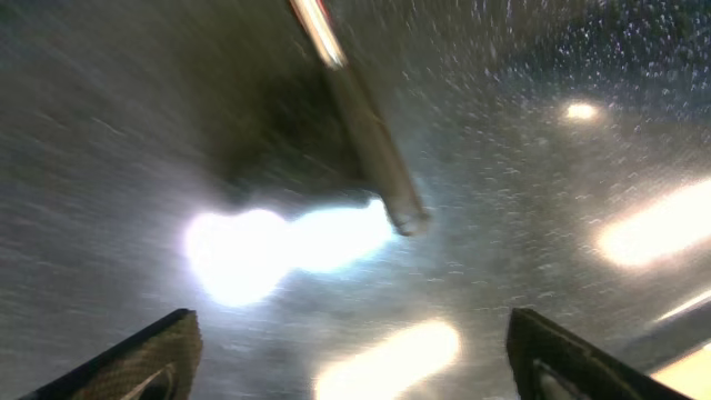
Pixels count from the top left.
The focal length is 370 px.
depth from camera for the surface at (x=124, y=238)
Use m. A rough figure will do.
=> approximately 0.17 m
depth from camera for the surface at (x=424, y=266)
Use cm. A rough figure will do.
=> approximately 19 cm
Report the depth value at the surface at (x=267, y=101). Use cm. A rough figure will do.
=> approximately 16 cm
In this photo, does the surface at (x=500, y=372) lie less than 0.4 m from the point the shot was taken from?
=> yes
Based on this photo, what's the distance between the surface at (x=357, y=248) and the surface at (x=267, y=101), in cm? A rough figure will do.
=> approximately 8 cm
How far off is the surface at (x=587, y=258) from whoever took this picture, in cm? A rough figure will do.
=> approximately 20 cm
